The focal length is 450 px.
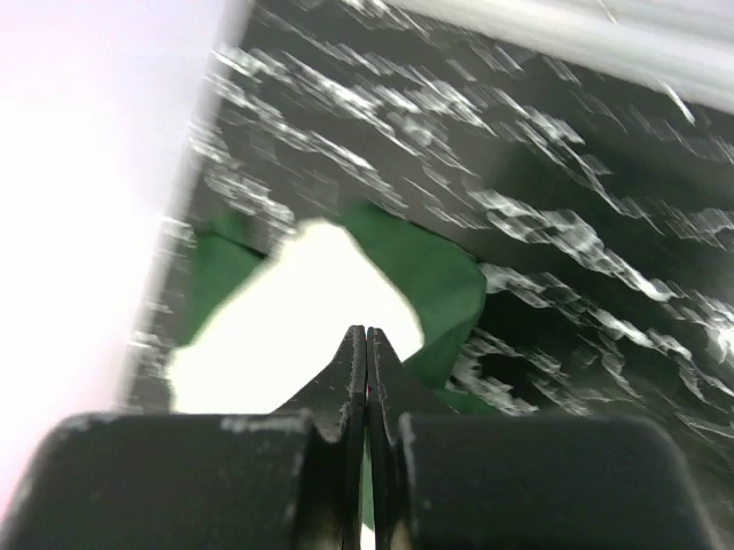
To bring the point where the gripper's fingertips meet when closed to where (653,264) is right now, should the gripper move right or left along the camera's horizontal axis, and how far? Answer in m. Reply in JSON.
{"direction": "right", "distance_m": 0.197}

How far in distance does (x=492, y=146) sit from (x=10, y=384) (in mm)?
718

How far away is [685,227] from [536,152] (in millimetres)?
119

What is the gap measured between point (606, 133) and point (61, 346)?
743mm

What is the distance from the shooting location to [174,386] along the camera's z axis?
2.297 ft

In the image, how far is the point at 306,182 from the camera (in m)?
0.516

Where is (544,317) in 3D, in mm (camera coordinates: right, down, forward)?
(136, 30, 354)

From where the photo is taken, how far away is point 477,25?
0.386 meters

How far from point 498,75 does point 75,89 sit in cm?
45.8

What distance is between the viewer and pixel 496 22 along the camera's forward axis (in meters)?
0.376

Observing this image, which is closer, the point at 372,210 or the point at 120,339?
the point at 372,210

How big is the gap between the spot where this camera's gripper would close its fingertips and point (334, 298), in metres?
0.342

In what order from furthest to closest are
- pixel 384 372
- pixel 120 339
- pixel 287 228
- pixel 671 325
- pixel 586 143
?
1. pixel 120 339
2. pixel 287 228
3. pixel 586 143
4. pixel 671 325
5. pixel 384 372

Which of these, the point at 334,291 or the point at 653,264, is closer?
the point at 653,264

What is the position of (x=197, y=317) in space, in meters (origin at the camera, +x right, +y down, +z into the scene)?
(-0.255, 0.056, 0.657)

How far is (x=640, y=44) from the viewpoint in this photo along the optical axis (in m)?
0.307

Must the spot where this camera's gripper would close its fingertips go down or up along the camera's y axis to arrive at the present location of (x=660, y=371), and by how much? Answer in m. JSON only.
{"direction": "down", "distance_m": 0.044}

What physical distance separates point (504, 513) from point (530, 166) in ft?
1.201

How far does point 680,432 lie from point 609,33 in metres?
0.283

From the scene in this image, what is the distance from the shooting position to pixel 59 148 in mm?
518

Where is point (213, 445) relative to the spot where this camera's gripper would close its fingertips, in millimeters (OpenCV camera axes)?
(-10, -7, -116)

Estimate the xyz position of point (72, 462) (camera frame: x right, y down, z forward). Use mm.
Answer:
(-22, 13, 32)

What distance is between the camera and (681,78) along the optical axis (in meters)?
0.296

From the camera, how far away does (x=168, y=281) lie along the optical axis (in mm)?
710

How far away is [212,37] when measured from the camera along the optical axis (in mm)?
570

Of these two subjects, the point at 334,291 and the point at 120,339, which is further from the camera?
the point at 120,339

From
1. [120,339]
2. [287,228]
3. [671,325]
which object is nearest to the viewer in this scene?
[671,325]
